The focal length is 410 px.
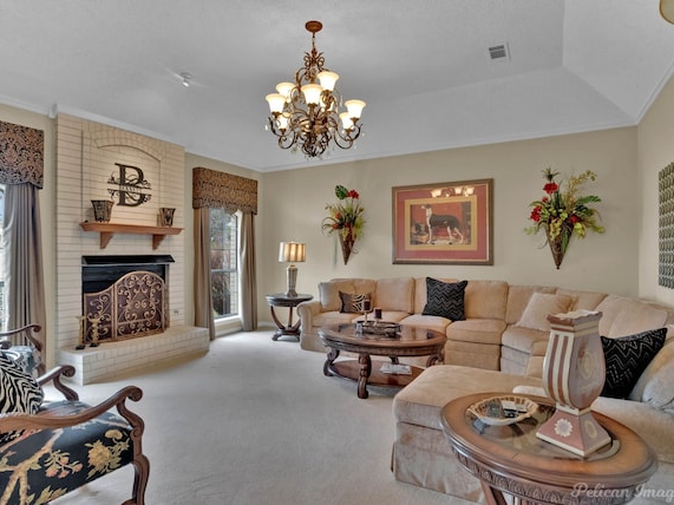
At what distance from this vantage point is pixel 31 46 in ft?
11.0

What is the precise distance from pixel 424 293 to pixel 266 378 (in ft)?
7.81

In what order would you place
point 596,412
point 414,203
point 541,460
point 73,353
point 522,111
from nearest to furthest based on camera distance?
point 541,460 < point 596,412 < point 73,353 < point 522,111 < point 414,203

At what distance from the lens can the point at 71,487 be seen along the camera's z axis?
5.59 feet

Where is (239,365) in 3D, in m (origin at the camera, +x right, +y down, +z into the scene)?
(-1.11, 1.28, 4.62)

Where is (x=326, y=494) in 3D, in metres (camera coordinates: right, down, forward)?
(-0.06, 1.30, 2.19)

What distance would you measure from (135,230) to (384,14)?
3.42 meters

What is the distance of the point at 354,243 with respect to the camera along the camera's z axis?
20.5 feet

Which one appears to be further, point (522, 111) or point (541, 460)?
point (522, 111)

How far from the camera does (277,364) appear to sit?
4.71m

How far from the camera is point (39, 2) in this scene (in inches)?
115

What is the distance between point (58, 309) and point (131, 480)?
2584 millimetres

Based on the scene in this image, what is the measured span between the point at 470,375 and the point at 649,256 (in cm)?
269

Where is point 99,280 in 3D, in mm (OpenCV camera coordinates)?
(-2665, 310, 4522)

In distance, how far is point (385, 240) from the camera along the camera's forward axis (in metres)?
6.02

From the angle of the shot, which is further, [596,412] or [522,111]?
[522,111]

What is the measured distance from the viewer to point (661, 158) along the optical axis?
3555 millimetres

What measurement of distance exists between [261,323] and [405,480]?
16.3ft

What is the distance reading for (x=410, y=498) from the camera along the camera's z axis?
2165mm

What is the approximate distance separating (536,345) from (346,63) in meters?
3.19

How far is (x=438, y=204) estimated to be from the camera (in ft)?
18.5

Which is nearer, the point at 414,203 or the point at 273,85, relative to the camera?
the point at 273,85

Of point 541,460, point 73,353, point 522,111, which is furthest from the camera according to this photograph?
point 522,111
